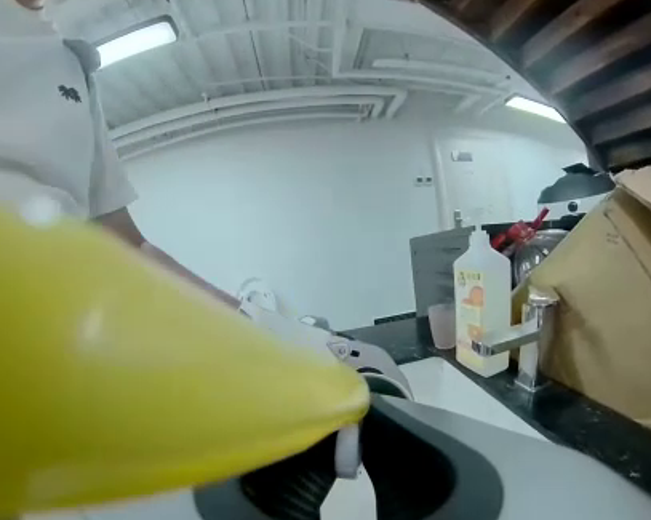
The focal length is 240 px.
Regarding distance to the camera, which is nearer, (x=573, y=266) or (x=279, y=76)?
(x=573, y=266)

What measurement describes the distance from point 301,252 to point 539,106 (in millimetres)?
3120

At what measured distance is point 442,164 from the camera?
246.0cm

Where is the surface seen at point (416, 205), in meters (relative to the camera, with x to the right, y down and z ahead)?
(0.962, -0.597, 2.448)

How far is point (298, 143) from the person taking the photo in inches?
94.41

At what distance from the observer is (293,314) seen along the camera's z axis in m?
2.376

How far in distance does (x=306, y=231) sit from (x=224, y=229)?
0.812m

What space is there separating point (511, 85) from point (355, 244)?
2388mm

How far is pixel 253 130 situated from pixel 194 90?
721mm

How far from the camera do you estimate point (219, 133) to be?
7.755ft

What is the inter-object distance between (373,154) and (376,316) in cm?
170.7

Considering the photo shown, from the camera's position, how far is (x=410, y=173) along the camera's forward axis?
2.445 m

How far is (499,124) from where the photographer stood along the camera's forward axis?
2.460 metres

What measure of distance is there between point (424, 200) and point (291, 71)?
1871 mm

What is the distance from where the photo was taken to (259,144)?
238.3cm

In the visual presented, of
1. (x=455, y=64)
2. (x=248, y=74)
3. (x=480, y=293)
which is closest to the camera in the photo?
(x=480, y=293)

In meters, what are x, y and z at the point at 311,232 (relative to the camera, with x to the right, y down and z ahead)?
(-0.144, -0.269, 2.397)

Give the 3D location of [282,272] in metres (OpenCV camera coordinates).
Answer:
(-0.426, 0.123, 2.377)

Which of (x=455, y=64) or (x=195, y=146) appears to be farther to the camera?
(x=195, y=146)

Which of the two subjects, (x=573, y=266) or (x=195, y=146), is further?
(x=195, y=146)

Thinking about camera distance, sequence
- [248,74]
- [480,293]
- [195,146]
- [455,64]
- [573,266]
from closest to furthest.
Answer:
[573,266], [480,293], [455,64], [248,74], [195,146]

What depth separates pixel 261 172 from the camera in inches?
93.85

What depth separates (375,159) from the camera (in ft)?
7.976
